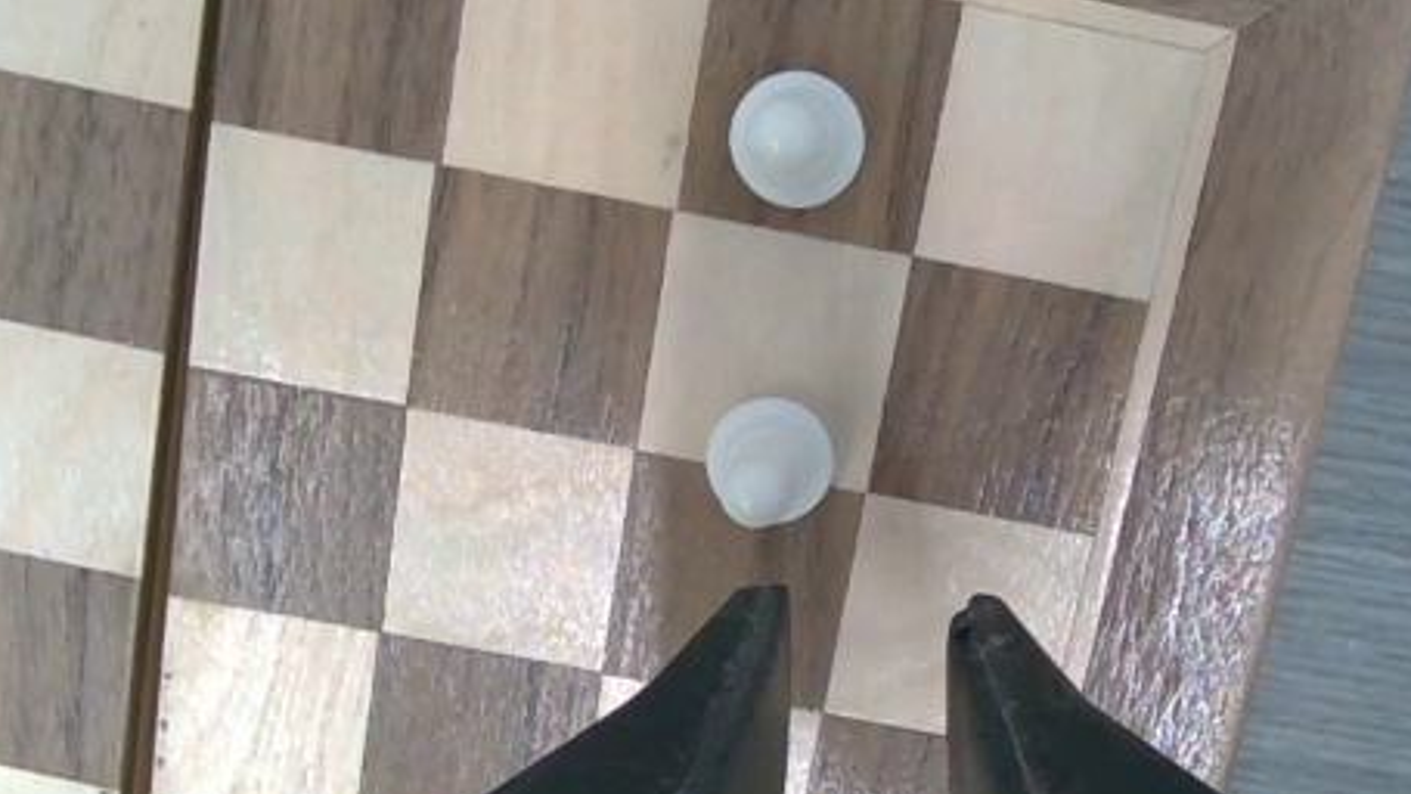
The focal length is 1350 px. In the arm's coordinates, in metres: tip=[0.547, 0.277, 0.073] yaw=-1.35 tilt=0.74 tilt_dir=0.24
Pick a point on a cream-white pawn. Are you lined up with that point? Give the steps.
Cream-white pawn: at (770, 451)
Spot straight below the gripper: (865, 572)
Offset right in the image ~ -0.012 m
Offset up in the image ~ 0.016 m
Image right, in the arm's axes = (cos(yaw), sin(yaw)) = (cos(-1.35), sin(-1.35)) = (0.219, -0.976)
Image up, in the arm's axes = (-sin(yaw), cos(yaw)) = (0.976, 0.219)
Move = offset right * image right + offset up * image up = -0.012 * (0.219, -0.976) + 0.016 * (0.976, 0.219) = (0.013, 0.015) m
Target = tip + move = (0.547, 0.277) + (0.013, 0.015) = (0.560, 0.292) m
Length of the move = sqrt(0.013**2 + 0.015**2) = 0.01985 m
Lined up (within 0.02 m)? 0.01985 < 0.02, so yes
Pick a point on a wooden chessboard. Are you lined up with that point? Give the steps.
Wooden chessboard: at (131, 88)
Spot straight below the gripper: (865, 572)
Offset right in the image ~ -0.090 m
Offset up in the image ~ 0.061 m
Image right, in the arm's axes = (cos(yaw), sin(yaw)) = (cos(-1.35), sin(-1.35)) = (0.219, -0.976)
Image up, in the arm's axes = (-sin(yaw), cos(yaw)) = (0.976, 0.219)
Move = offset right * image right + offset up * image up = -0.090 * (0.219, -0.976) + 0.061 * (0.976, 0.219) = (0.040, 0.101) m
Target = tip + move = (0.547, 0.277) + (0.040, 0.101) = (0.587, 0.378) m
Length of the move = sqrt(0.040**2 + 0.101**2) = 0.109 m
Lined up (within 0.02 m)? 0.109 >= 0.02, so no
